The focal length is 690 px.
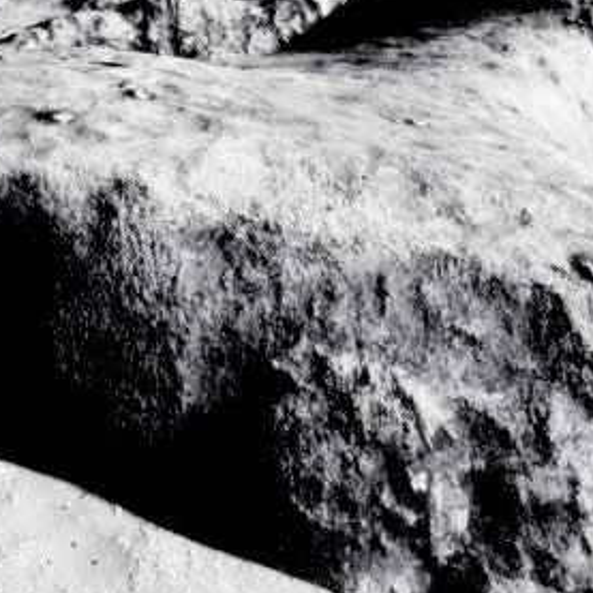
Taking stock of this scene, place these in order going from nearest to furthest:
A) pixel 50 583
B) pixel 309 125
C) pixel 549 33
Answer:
pixel 50 583
pixel 309 125
pixel 549 33

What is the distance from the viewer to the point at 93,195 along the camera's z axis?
6.36m

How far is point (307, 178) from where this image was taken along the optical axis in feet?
24.0

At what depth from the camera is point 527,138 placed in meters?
11.2

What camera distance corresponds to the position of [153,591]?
5.15m

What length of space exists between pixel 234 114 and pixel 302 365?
404 centimetres

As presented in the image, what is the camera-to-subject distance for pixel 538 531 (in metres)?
6.33

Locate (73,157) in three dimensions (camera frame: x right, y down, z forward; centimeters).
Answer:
(-220, -137, 657)

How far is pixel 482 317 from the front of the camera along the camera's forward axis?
22.5 ft

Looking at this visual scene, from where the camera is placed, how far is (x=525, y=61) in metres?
16.5

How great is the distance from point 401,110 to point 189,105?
3.88 meters

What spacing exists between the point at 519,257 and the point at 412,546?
120 inches

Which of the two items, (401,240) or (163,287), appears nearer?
(163,287)

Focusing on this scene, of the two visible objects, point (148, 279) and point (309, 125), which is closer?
point (148, 279)

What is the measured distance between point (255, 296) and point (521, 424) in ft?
9.03

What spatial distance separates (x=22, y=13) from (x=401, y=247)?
32731 mm

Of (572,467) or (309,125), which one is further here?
(309,125)

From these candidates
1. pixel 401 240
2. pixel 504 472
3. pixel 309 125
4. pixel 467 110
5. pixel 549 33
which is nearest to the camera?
pixel 504 472

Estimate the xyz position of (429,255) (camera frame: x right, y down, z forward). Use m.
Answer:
(1.25, -0.39, 6.94)

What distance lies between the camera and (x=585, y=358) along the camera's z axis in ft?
23.0

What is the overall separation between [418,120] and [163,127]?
4404 millimetres

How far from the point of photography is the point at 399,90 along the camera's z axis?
1328cm

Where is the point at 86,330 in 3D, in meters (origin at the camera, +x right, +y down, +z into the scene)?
(-1.94, 0.31, 6.08)
